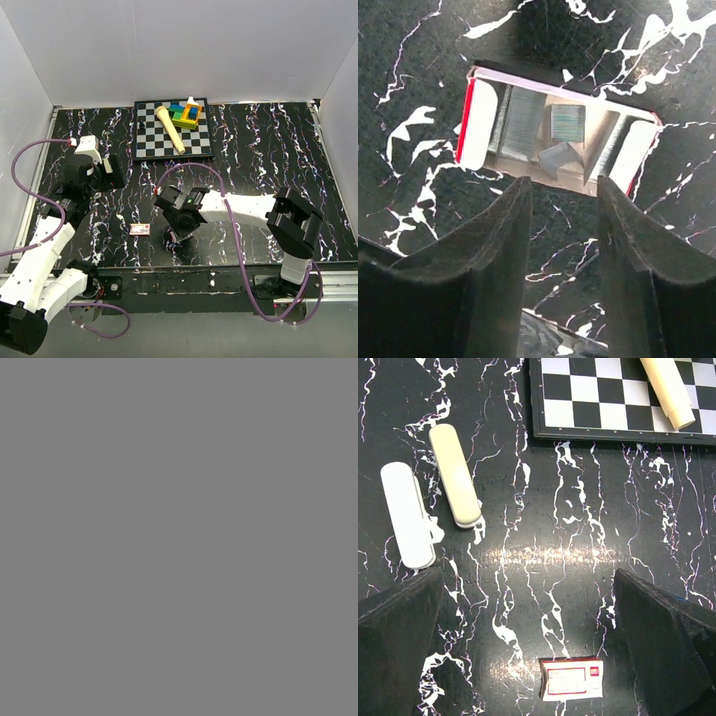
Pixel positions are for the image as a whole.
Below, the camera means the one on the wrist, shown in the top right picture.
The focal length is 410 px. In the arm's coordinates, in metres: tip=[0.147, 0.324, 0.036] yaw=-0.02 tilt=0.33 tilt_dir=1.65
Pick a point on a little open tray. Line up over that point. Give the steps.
Little open tray: at (474, 124)
Where the gripper would land: (564, 162)
Error right in the image: about -0.031 m
Error up in the image: about 0.021 m
Image right, in the arm's axes = (cos(yaw), sin(yaw)) = (cos(-0.02), sin(-0.02)) = (1.000, -0.020)
Image up, in the arm's axes = (-sin(yaw), cos(yaw)) = (0.020, 1.000)
Move = error right * image right + error up * image up = -0.031 * (1.000, -0.020) + 0.021 * (0.020, 1.000) = (-0.031, 0.022) m
Target = tip + move = (0.147, 0.324) + (-0.031, 0.022) = (0.116, 0.346) m
Distance to move = sqrt((-0.031)^2 + 0.022^2) = 0.038 m
Lined up already (within 0.02 m)? 0.038 >= 0.02, so no
